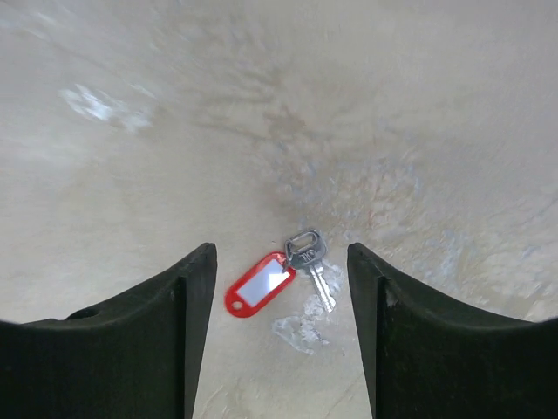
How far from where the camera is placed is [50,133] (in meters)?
0.182

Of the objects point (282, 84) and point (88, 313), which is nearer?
point (88, 313)

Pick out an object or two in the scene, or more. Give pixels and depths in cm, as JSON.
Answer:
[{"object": "silver key", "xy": [312, 262], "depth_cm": 20.4}, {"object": "red-headed key", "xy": [261, 285], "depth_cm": 20.2}]

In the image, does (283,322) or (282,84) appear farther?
(283,322)

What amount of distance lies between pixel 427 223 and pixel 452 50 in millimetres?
101

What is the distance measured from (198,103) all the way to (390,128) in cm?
10.9

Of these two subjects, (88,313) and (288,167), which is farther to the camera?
(288,167)

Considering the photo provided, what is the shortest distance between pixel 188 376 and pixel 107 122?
14.3 centimetres

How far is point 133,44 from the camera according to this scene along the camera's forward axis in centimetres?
17.9

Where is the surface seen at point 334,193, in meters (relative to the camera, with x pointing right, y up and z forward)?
(0.029, 0.012, 0.200)

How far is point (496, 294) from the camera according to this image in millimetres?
218

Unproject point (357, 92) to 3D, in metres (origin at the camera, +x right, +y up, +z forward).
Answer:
(0.041, 0.068, 0.193)

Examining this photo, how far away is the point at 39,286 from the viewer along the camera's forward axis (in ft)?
0.632

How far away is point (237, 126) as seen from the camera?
19.0 cm

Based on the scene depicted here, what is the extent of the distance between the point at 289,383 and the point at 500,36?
0.798 feet

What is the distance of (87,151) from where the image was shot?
0.185 meters

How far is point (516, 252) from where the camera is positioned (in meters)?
0.215

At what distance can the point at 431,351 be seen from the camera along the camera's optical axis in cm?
6.6
